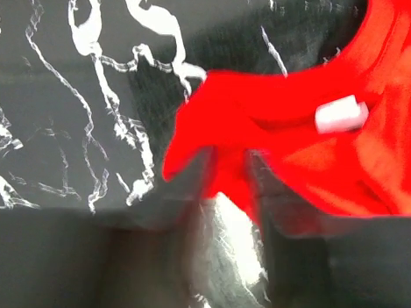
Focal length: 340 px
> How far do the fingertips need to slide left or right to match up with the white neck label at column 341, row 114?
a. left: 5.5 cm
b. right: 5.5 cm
b.
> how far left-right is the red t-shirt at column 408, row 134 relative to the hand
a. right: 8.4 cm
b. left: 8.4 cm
a.
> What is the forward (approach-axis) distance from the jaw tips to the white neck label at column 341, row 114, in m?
0.026 m
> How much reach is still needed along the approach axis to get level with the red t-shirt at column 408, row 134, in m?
0.014 m
